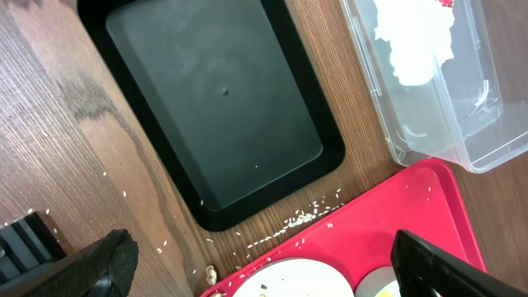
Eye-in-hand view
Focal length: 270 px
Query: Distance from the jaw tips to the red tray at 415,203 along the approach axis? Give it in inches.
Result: About 9.6 inches
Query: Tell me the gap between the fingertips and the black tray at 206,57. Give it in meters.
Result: About 0.257 meters
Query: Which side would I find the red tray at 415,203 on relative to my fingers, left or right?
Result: Right
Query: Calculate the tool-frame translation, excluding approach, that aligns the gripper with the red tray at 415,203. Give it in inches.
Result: Right by 8.6 inches, down by 6.7 inches
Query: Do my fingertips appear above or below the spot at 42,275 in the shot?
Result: Above
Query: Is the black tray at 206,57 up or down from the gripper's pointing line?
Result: Up
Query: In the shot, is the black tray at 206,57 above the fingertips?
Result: Yes
